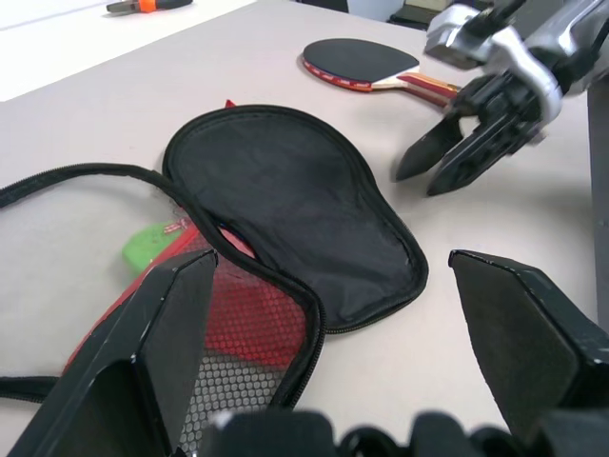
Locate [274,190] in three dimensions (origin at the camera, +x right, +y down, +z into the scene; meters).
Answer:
(-0.024, -0.032, 0.306)

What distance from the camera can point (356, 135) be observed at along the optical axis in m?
0.396

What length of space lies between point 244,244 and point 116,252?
0.087 m

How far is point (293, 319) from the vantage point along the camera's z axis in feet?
0.714

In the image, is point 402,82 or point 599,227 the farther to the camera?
point 402,82

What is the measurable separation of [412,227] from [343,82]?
0.247 metres

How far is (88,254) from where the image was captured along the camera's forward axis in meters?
0.252

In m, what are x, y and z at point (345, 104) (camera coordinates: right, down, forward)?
(0.049, -0.150, 0.445)

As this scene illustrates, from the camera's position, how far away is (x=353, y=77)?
474mm

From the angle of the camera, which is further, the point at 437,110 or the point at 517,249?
the point at 437,110

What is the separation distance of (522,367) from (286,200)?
24.1 centimetres

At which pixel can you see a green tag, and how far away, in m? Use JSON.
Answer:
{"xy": [147, 249], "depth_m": 0.251}

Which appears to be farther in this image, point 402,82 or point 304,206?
point 402,82

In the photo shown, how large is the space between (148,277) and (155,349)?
17 mm

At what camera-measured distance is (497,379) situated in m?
0.080

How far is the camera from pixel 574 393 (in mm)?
60

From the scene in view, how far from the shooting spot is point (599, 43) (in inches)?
10.05

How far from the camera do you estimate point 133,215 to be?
278mm
